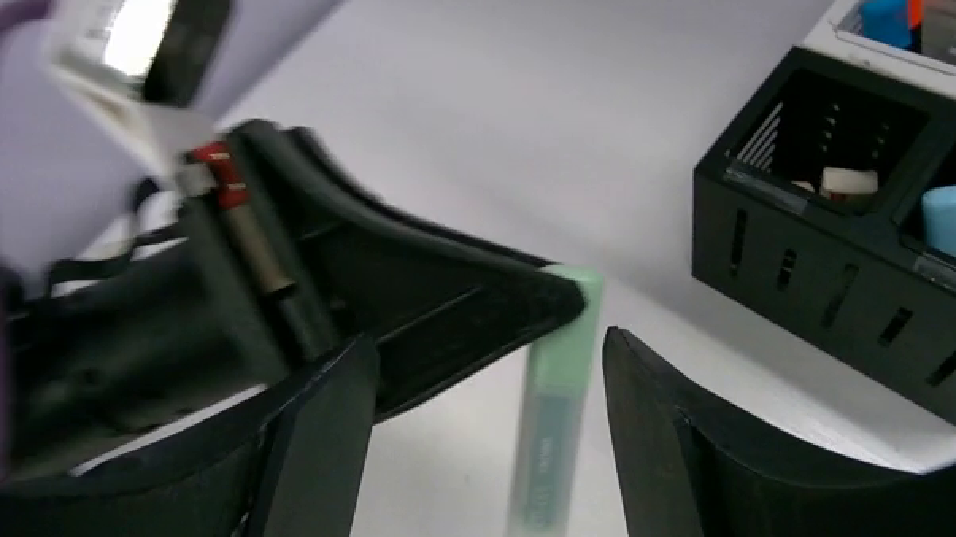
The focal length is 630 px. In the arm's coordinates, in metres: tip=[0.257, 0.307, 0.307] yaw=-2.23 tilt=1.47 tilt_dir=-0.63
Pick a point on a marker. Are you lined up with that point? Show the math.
Marker: at (559, 364)
Going straight down, the gripper lands at: (563, 465)
Gap right in the picture ~ 0.005 m
Gap up in the picture ~ 0.028 m
Picture right, in the arm's axes = (cos(yaw), sin(yaw)) = (cos(-2.23), sin(-2.23)) = (-0.612, -0.790)
Picture up, in the arm's axes = (-sin(yaw), cos(yaw)) = (0.790, -0.612)
Move = gap right * picture right + gap up * picture up = 0.005 * (-0.612, -0.790) + 0.028 * (0.790, -0.612) = (0.019, -0.021) m
Target = tip + move = (0.257, 0.307) + (0.019, -0.021) = (0.276, 0.286) m
Distance to move = sqrt(0.019**2 + (-0.021)**2) = 0.028 m
Lined up (within 0.02 m)? 0.028 >= 0.02, so no
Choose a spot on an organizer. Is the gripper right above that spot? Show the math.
Organizer: at (845, 275)
Going straight down, the gripper lands at: (563, 465)
Gap right in the picture ~ 0.141 m
Gap up in the picture ~ 0.108 m
Picture right, in the arm's axes = (cos(yaw), sin(yaw)) = (cos(-2.23), sin(-2.23)) = (-0.612, -0.790)
Picture up, in the arm's axes = (-sin(yaw), cos(yaw)) = (0.790, -0.612)
Move = gap right * picture right + gap up * picture up = 0.141 * (-0.612, -0.790) + 0.108 * (0.790, -0.612) = (-0.001, -0.177) m
Target = tip + move = (0.257, 0.307) + (-0.001, -0.177) = (0.256, 0.130) m
Distance to move = sqrt((-0.001)**2 + (-0.177)**2) = 0.177 m
Lined up (within 0.02 m)? 0.177 >= 0.02, so no
